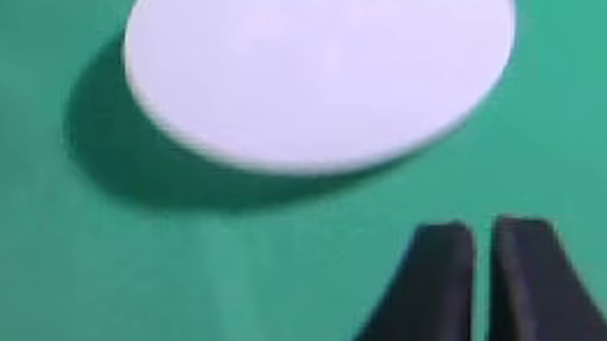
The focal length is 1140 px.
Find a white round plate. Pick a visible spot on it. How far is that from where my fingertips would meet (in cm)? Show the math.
Where the fingertips would meet: pixel (487, 308), depth: about 12.0 cm
White round plate: pixel (318, 35), depth: about 34.8 cm
Forward = object depth - fingertip depth = 34.8 - 12.0 = 22.8 cm
Right of the fingertips: about -4.7 cm
Down from the fingertips: about -2.3 cm
Distance = sqrt(forward^2 + right^2 + down^2) = sqrt(22.8^2 + (-4.7)^2 + (-2.3)^2) = 23.4 cm
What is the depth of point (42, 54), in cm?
36.7
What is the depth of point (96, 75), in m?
0.356
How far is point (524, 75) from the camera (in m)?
0.332
